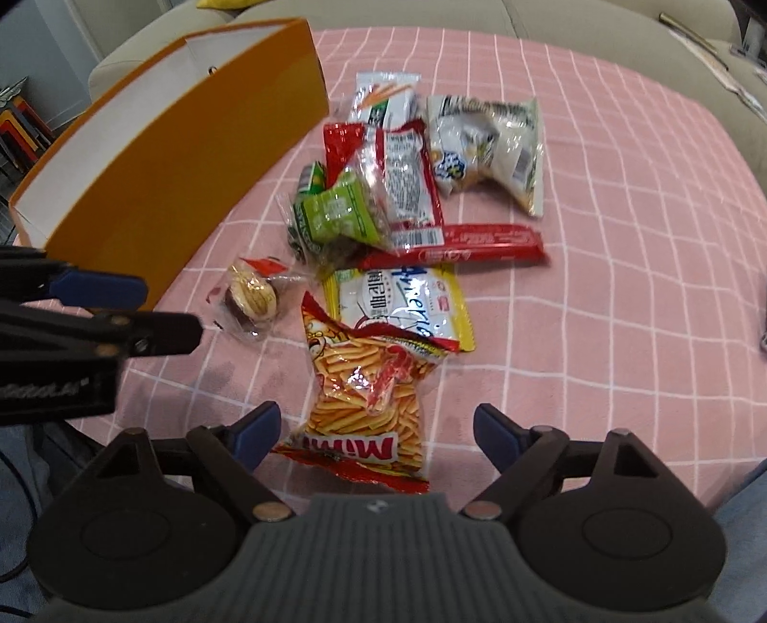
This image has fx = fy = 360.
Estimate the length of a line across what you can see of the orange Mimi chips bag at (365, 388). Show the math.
Actual size ≈ 7.6 cm
Opposite edges: (349, 479), (378, 324)
Apparent size = √((378 - 349)² + (479 - 324)²) = 158 px
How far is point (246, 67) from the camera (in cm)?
21.1
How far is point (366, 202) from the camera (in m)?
0.20
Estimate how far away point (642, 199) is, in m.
0.24
